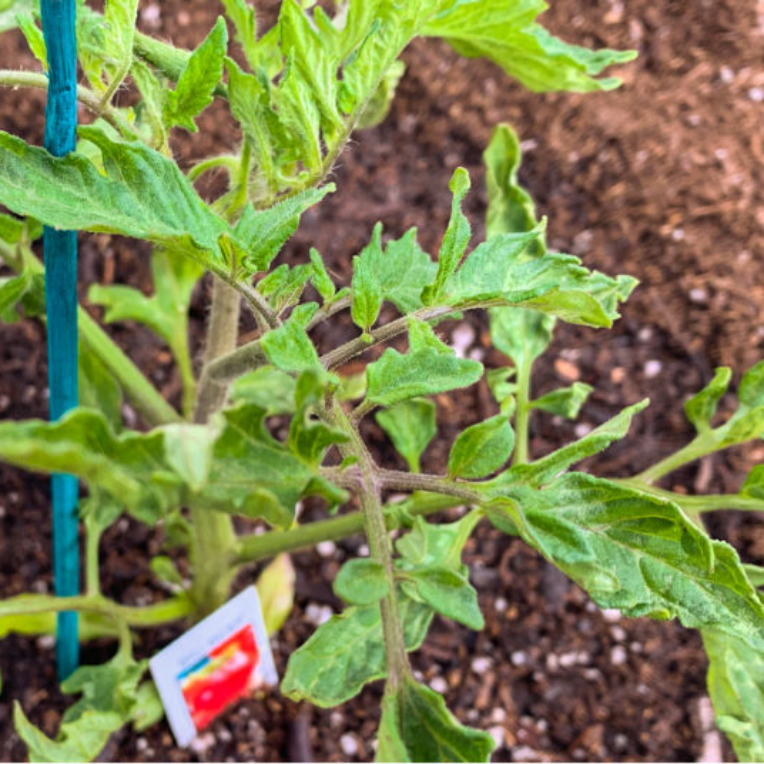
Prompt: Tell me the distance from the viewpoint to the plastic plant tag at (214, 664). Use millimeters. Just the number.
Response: 376

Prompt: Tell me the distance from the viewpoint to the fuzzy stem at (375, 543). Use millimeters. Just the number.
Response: 281

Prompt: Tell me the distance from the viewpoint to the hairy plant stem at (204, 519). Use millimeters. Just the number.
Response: 368

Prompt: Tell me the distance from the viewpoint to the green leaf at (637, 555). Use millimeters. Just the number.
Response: 272

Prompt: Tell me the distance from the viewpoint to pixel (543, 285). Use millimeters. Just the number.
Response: 261

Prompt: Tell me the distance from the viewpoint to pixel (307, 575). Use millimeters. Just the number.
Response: 431

